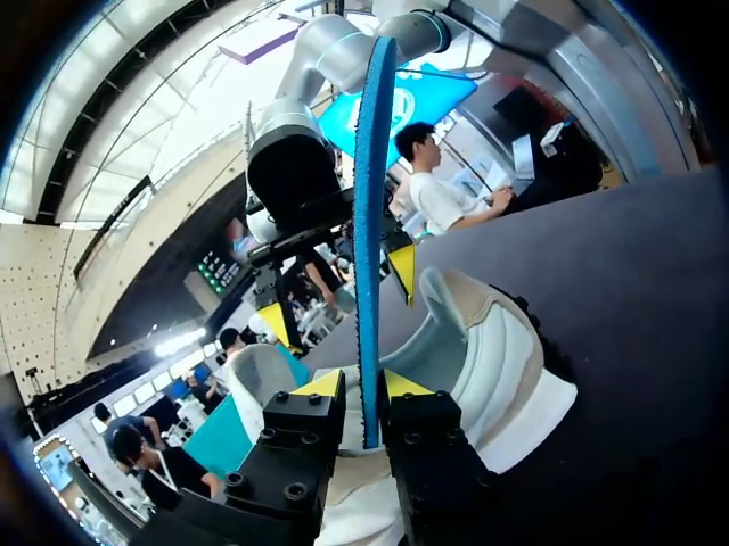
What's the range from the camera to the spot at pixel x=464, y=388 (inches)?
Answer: approximately 3.7 inches
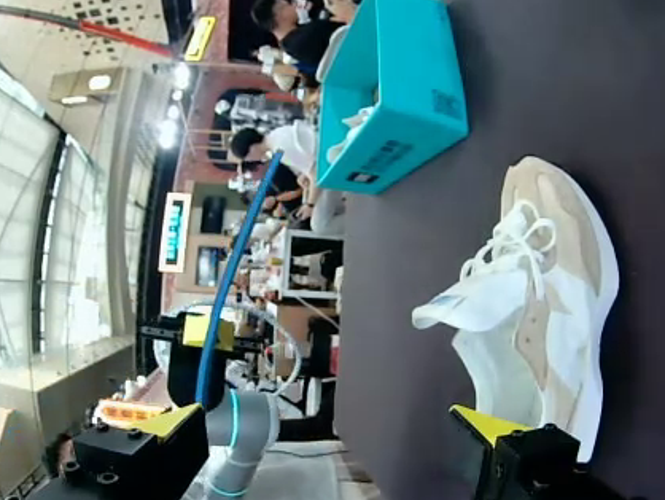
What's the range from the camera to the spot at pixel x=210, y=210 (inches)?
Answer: approximately 249.3 inches
